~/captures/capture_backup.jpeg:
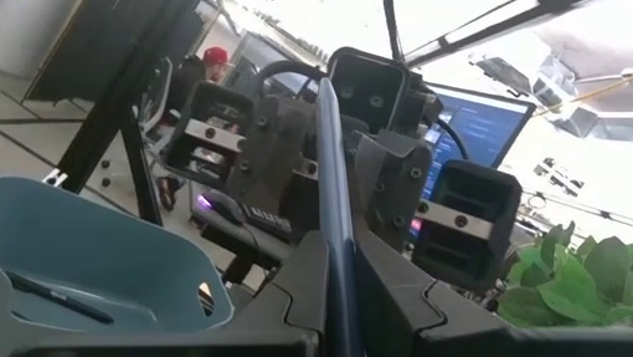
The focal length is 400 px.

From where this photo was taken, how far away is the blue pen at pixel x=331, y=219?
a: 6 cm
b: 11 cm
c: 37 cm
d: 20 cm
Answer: b: 11 cm
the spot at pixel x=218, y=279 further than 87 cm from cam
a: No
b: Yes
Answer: a: No
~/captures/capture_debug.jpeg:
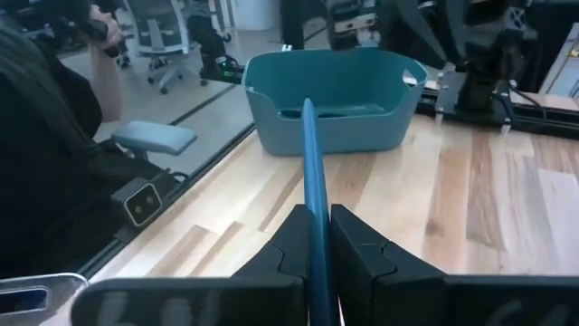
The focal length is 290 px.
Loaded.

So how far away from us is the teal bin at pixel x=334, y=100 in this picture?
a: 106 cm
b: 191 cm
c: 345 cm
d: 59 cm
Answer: d: 59 cm
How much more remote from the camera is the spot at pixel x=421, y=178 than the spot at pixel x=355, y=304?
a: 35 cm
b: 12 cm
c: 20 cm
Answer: a: 35 cm
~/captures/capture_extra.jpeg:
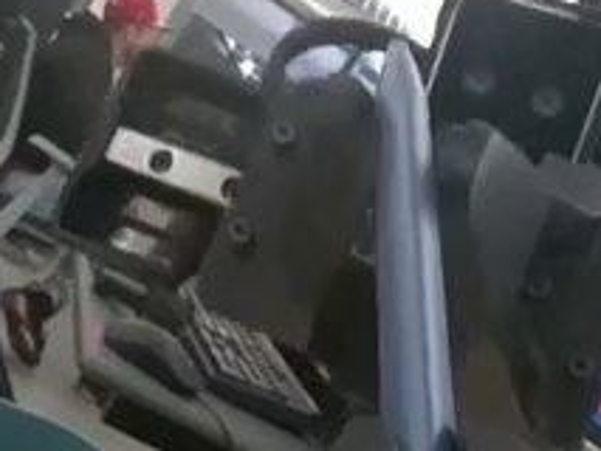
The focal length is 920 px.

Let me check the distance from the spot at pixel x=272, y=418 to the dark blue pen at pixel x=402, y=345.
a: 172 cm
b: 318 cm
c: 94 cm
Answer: c: 94 cm
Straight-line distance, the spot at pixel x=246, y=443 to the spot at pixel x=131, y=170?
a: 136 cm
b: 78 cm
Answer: b: 78 cm
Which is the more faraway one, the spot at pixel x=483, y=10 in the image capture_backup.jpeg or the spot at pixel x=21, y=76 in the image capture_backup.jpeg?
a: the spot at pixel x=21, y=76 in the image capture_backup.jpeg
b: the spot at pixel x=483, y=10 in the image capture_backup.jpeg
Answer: a: the spot at pixel x=21, y=76 in the image capture_backup.jpeg
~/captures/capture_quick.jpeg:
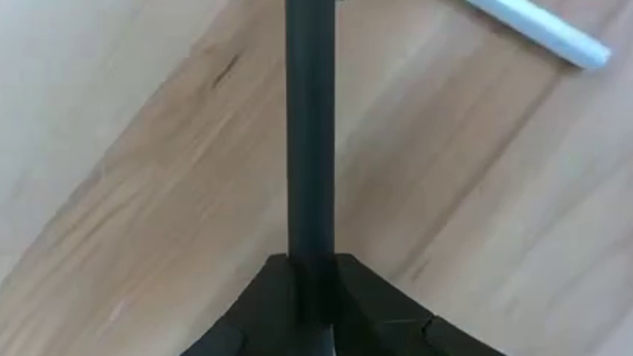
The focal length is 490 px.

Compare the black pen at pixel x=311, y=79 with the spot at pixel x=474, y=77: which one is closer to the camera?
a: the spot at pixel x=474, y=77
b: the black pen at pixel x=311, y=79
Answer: b: the black pen at pixel x=311, y=79
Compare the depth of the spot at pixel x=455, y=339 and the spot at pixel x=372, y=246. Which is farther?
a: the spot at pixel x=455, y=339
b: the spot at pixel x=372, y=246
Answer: b: the spot at pixel x=372, y=246
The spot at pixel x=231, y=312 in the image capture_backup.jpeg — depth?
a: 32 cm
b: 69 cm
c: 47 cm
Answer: c: 47 cm
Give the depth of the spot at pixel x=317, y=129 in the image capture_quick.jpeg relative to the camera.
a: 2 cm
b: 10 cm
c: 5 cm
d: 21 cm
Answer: b: 10 cm
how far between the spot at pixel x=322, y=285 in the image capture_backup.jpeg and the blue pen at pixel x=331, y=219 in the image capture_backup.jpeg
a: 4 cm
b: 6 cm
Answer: a: 4 cm
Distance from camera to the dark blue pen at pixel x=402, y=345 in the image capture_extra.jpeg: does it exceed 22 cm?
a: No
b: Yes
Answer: a: No
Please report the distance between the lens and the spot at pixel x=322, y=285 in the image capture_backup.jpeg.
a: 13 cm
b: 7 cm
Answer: b: 7 cm
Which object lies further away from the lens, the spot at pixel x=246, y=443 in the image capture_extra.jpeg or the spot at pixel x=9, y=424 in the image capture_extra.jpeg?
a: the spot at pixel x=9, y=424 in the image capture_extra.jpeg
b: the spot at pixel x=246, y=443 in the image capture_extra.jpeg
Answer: b: the spot at pixel x=246, y=443 in the image capture_extra.jpeg
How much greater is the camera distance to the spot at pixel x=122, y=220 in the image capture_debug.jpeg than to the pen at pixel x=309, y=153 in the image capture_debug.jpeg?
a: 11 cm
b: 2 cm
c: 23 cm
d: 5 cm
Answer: c: 23 cm
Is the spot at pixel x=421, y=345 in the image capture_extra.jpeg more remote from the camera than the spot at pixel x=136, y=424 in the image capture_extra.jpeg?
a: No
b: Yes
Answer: a: No
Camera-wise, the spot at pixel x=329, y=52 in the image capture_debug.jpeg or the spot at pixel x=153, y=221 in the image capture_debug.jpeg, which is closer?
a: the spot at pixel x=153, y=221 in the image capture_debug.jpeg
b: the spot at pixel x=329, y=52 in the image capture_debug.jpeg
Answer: a: the spot at pixel x=153, y=221 in the image capture_debug.jpeg
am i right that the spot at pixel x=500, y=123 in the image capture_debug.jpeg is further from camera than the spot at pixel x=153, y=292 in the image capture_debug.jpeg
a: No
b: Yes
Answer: b: Yes
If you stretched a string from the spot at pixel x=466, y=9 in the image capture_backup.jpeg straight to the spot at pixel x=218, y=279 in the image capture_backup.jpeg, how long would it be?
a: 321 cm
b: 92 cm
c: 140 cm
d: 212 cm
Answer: a: 321 cm
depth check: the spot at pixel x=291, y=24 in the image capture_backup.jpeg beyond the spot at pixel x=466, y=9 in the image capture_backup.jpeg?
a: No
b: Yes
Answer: b: Yes
